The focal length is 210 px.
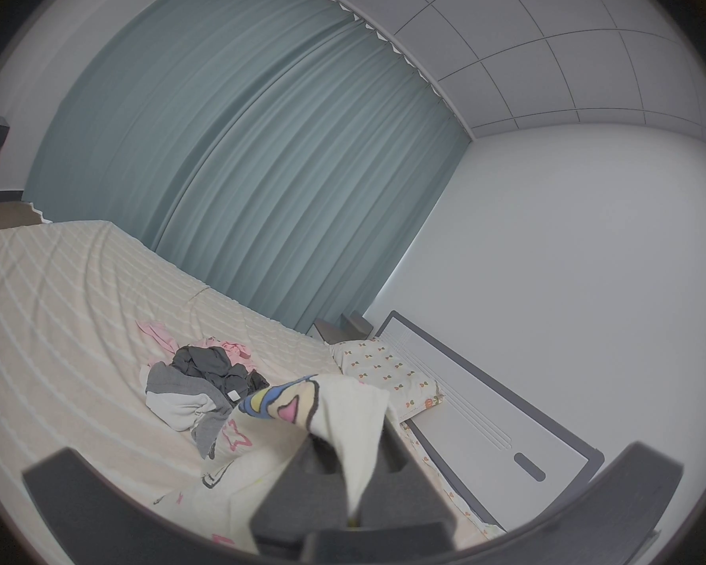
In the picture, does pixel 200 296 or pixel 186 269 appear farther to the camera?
pixel 186 269

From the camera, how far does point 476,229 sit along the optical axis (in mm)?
1306

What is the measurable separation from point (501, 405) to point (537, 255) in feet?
2.574

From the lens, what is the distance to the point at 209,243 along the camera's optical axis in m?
1.182

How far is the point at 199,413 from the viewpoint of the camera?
335 millimetres

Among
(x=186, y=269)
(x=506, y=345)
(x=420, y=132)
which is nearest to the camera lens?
(x=506, y=345)

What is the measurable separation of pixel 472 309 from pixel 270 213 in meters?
1.405

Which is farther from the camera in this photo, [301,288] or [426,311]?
[301,288]

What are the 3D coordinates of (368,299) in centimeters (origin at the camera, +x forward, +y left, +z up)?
(185.3, -14.2, -15.8)

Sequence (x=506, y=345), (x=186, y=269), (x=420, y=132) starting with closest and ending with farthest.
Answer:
(x=506, y=345), (x=186, y=269), (x=420, y=132)

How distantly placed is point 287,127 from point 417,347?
168.8 centimetres

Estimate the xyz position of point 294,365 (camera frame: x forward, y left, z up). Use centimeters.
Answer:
(88.0, 26.9, -38.1)

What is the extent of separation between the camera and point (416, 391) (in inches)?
35.00

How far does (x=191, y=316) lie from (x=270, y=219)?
0.850m

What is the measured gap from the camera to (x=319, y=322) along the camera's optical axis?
1.732 metres

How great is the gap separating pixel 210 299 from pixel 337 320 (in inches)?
43.69

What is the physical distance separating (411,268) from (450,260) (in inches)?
14.14

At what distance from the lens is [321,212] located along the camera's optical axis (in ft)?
4.758

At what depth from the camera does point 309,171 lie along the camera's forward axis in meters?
1.324

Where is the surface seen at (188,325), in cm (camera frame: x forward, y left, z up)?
(63.0, 61.6, -16.0)

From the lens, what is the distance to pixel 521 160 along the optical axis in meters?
1.190

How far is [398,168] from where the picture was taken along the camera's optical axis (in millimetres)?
1583
